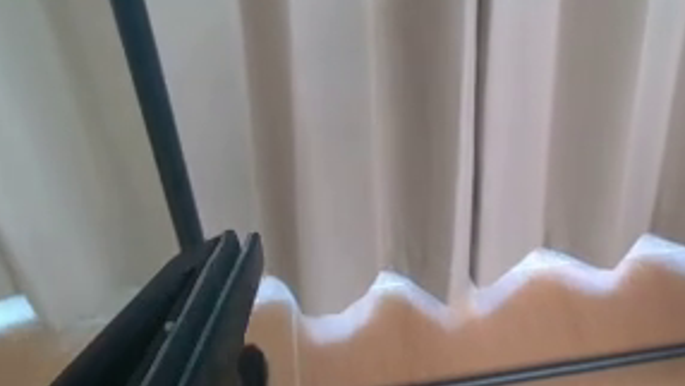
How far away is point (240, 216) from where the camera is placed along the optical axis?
1071mm

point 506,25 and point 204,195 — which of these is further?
point 204,195

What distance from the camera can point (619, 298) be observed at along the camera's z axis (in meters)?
1.17

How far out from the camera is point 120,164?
1.02 metres

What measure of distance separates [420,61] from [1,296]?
657mm

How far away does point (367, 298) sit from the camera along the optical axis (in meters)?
1.19

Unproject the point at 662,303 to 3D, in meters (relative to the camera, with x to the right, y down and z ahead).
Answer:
(0.492, 0.167, 1.145)

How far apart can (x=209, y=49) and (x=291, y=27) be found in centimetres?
10.7

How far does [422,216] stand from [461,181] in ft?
0.31

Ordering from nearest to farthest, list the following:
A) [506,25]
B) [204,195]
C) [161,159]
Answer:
[161,159] < [506,25] < [204,195]

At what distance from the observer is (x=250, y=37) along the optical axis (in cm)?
91.6

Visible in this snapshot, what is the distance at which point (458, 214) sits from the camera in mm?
1034

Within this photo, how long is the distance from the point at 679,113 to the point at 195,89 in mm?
641

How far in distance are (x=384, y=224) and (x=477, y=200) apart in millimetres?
150

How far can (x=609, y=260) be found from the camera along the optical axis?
3.753ft

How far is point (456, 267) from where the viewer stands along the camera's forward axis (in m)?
1.09

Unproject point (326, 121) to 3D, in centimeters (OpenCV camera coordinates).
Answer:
(-1.5, -8.4, 96.7)

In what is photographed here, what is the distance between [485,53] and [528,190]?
25.9 centimetres

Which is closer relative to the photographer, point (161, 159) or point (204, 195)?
point (161, 159)

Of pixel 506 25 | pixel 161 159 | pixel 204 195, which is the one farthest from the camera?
pixel 204 195

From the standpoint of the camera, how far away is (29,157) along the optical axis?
1.01 meters

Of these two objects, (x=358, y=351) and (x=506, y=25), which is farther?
(x=358, y=351)

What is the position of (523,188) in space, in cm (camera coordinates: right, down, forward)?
(25.0, -0.8, 107.4)
